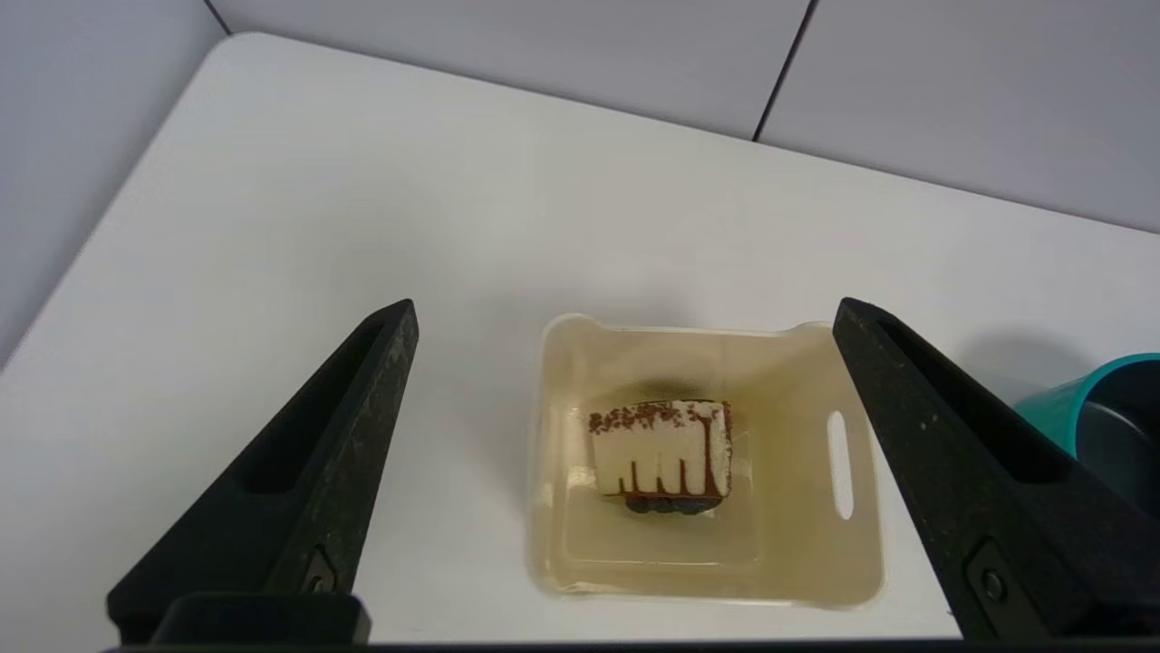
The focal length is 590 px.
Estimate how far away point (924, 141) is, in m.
0.363
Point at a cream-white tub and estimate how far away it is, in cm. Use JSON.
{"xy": [815, 554], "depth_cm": 26.7}
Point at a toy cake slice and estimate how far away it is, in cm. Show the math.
Pixel: (662, 449)
Edge pixels: (589, 457), (731, 457)
Size in the image = 731 - 589 = 142 px
Physical size ≈ 6.7 cm
Distance = focal length · physical size / size in the image = 590 · 6.7 / 142 = 27.8 cm
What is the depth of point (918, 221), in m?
0.380
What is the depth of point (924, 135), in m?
0.358
